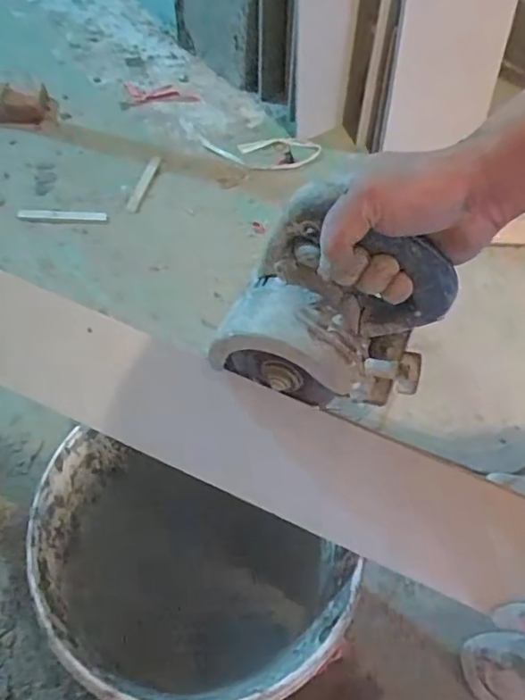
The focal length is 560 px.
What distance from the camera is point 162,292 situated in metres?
1.068

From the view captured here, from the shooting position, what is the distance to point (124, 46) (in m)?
1.470

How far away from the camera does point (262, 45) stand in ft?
4.071

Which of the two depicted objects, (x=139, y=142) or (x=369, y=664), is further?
(x=139, y=142)

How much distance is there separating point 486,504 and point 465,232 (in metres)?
0.229

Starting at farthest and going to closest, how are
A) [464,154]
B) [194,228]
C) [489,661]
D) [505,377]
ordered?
[194,228]
[505,377]
[489,661]
[464,154]

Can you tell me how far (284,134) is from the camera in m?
1.309

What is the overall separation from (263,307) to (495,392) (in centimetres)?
73.4

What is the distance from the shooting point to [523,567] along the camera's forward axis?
0.453 metres

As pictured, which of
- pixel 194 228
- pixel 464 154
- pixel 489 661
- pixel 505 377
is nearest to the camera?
pixel 464 154

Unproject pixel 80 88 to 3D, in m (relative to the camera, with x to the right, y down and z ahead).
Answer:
(-0.443, -0.637, 1.355)

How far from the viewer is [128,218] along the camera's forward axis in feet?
3.738

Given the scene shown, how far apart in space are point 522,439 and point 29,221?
39.78 inches

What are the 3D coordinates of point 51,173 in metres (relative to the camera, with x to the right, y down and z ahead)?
(-0.450, -0.376, 1.185)

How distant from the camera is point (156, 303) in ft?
3.442

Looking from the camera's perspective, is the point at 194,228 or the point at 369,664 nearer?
the point at 369,664

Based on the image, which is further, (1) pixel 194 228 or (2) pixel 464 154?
(1) pixel 194 228

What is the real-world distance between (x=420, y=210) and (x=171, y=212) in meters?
0.877

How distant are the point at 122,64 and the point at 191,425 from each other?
1.259 m

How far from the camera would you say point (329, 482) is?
1.596 ft

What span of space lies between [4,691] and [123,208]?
33.88 inches

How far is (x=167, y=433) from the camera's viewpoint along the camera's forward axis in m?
0.492

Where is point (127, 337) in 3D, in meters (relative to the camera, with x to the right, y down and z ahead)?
(-0.120, -0.012, 0.494)
